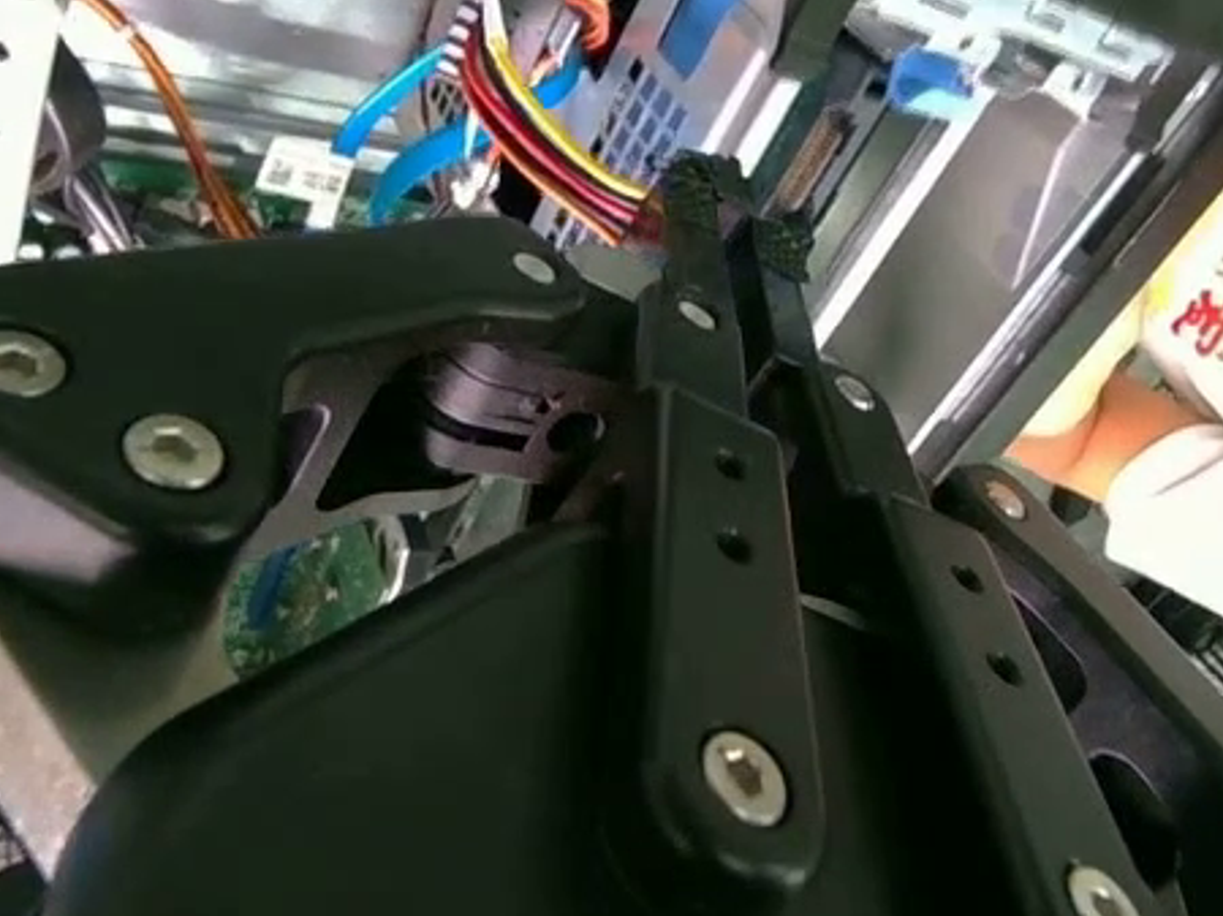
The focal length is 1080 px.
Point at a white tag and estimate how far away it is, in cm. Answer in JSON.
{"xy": [300, 169], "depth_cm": 26.3}
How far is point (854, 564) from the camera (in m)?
0.101
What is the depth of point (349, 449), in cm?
10.5
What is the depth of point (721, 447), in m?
0.093
